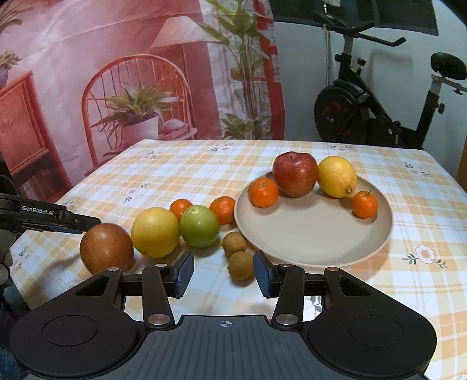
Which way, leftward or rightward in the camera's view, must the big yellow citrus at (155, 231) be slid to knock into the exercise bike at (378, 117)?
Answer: rightward
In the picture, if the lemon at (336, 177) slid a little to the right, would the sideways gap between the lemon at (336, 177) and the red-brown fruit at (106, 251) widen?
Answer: yes
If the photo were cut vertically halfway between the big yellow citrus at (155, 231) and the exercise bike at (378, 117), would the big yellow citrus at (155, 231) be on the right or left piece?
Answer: left
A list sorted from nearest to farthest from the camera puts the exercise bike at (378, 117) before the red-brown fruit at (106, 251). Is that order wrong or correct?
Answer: wrong
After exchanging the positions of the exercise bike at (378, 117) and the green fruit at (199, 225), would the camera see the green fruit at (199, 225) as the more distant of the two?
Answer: yes
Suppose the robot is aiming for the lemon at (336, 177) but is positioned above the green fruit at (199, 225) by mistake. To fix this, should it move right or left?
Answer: right
